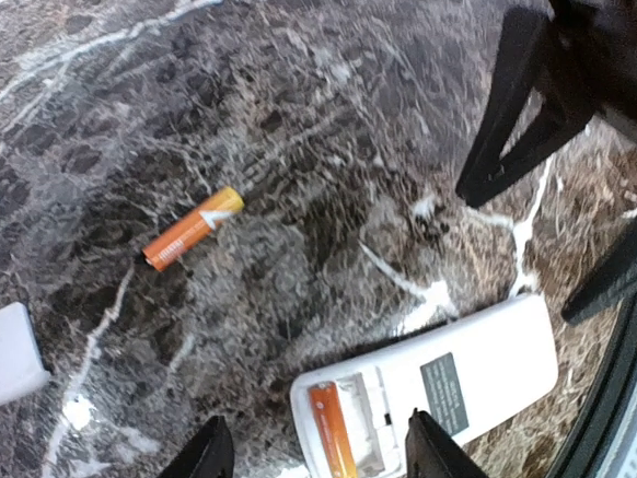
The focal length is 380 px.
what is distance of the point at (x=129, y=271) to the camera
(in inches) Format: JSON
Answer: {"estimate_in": 5}
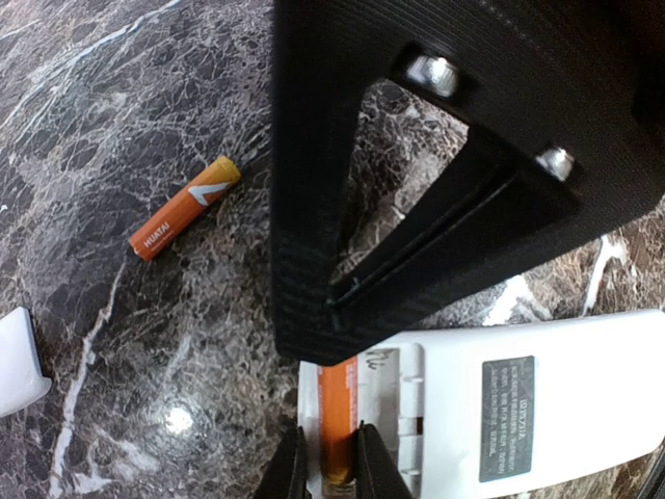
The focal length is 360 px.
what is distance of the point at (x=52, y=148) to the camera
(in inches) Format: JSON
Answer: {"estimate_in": 5}
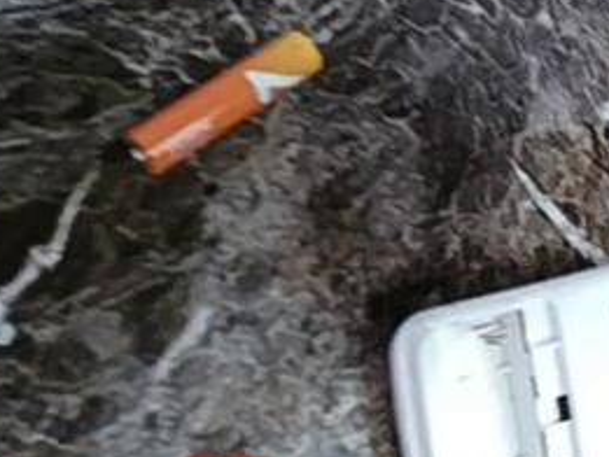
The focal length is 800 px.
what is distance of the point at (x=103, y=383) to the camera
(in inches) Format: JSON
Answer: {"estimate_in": 6}
